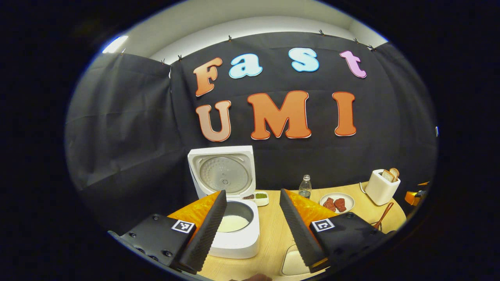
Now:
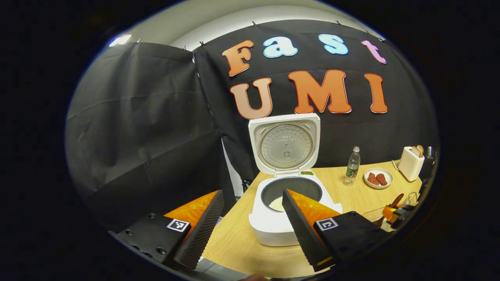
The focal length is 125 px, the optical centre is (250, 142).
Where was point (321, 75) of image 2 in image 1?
[281, 97]
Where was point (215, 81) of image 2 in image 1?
[185, 99]
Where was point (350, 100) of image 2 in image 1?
[310, 124]
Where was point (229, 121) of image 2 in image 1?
[193, 141]
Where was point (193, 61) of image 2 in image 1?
[169, 76]
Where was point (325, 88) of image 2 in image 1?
[283, 112]
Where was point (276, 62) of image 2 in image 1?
[239, 83]
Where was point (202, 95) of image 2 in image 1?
[171, 113]
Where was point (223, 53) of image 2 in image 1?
[194, 70]
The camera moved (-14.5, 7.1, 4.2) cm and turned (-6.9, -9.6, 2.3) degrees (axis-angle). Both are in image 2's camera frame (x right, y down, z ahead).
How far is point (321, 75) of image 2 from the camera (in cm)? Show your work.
Same point in image 1: (281, 97)
Lens distortion: too large to triangulate
Estimated depth ≈ 54.8 cm
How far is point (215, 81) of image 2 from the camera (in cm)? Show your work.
Same point in image 1: (185, 99)
Lens distortion: too large to triangulate
Estimated depth ≈ 97.6 cm
